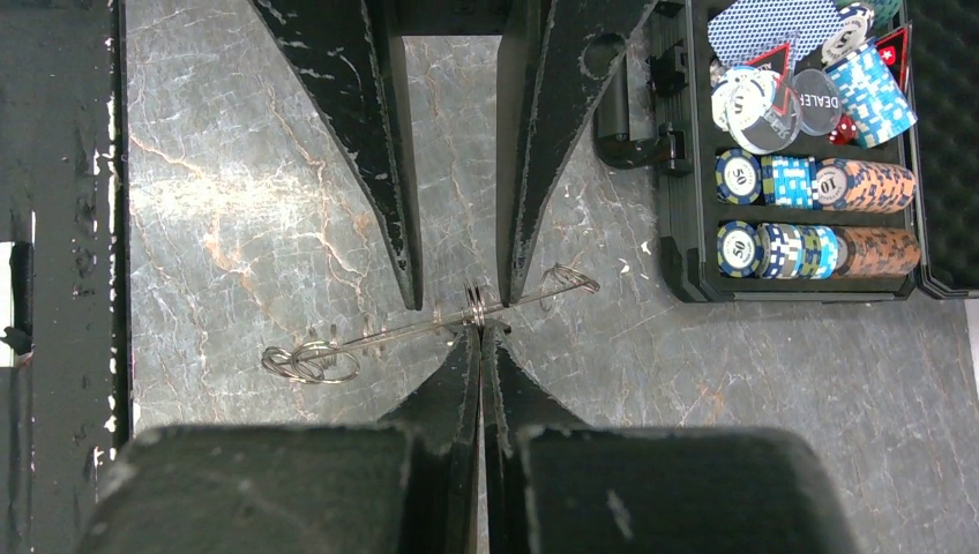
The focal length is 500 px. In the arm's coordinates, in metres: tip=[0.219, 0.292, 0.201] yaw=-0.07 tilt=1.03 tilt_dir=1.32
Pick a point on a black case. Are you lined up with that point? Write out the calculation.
Black case: at (695, 212)
Where the gripper would land if it went straight down: (402, 335)
Offset right in the image ≈ 0.190 m
Offset up in the image ≈ 0.081 m
Image right, in the arm's axes = (cos(yaw), sin(yaw)) = (cos(-0.07), sin(-0.07)) = (0.998, -0.070)
Image up, in the arm's axes = (-sin(yaw), cos(yaw)) = (0.070, 0.998)
Move = offset right × image right + offset up × image up = 0.190 × (0.998, -0.070) + 0.081 × (0.070, 0.998) = (0.195, 0.068) m
Target = tip + move = (0.219, 0.292) + (0.195, 0.068) = (0.414, 0.360) m
Length of the move = √(0.195² + 0.068²) = 0.207 m
Lined up (within 0.02 m)? 0.207 ≥ 0.02, so no
